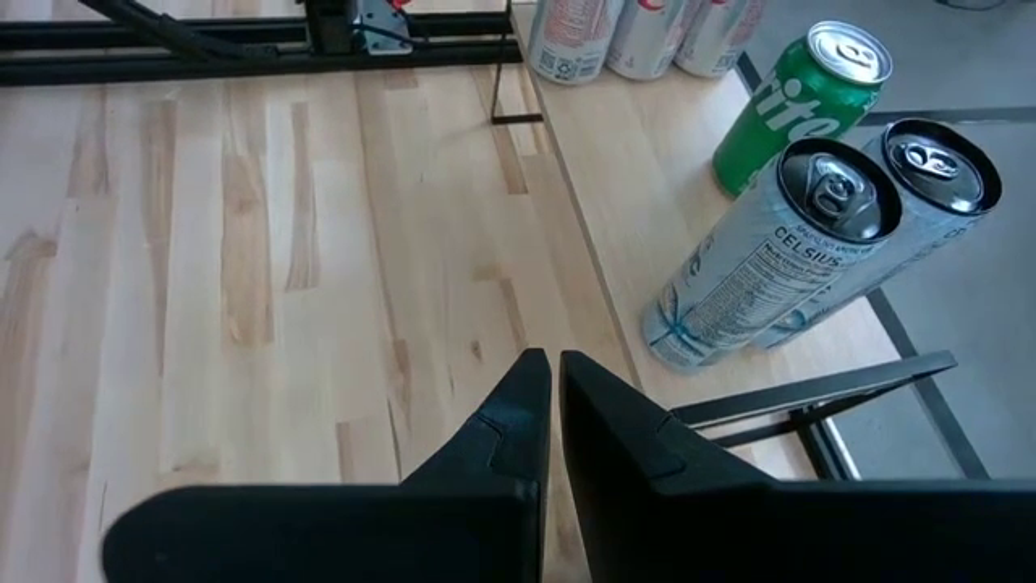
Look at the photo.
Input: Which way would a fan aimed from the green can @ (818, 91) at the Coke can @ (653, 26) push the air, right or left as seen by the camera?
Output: left
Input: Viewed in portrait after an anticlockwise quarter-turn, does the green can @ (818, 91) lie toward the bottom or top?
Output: top
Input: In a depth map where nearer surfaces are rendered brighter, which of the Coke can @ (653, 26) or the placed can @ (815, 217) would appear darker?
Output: the Coke can
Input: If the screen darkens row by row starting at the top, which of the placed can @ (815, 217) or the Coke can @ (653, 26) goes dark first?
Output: the Coke can
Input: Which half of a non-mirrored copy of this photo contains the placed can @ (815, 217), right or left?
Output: right
